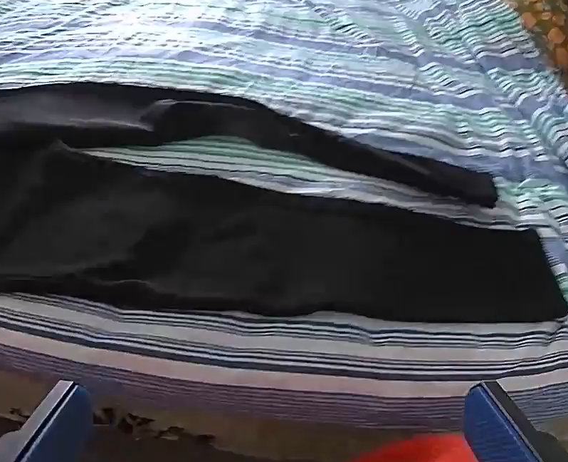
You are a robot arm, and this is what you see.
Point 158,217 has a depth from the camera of 426 mm.
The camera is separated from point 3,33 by 817 mm.
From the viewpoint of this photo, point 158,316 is 356 mm away.
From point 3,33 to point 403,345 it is 1069 mm.
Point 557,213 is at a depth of 533 mm.
